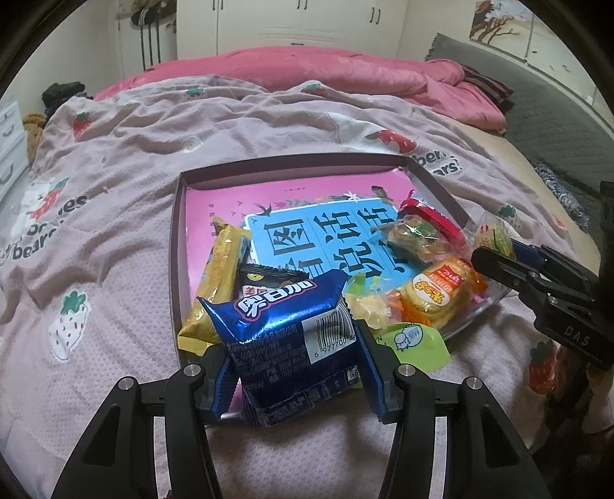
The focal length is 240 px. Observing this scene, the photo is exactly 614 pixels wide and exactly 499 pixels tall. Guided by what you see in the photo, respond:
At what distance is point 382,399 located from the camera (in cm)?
6.5

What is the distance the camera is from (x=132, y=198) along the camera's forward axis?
207 mm

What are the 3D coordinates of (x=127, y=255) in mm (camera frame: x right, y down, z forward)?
(-162, -7, 176)

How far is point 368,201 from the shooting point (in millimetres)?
258

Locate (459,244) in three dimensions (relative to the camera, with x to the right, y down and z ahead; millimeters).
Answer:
(160, -19, 202)

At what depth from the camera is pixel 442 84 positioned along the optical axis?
788 mm

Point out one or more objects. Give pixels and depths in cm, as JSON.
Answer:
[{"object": "shallow tray", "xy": [175, 246], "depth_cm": 16.3}, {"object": "bed", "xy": [115, 184], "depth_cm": 21.6}, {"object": "blue cookie packet", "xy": [286, 338], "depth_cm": 8.5}]

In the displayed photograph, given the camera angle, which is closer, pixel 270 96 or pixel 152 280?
pixel 152 280

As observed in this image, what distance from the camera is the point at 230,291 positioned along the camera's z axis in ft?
0.484

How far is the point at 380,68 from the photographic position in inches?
23.00

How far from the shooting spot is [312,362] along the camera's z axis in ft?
0.302

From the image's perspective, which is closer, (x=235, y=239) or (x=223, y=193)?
(x=235, y=239)

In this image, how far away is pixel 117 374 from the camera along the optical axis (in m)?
0.115

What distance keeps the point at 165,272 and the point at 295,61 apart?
0.673 m

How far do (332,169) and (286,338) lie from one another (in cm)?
24.1

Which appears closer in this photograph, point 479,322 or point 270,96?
point 479,322

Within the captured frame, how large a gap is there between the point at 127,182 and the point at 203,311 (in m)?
0.220

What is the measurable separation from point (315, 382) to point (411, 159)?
314 millimetres
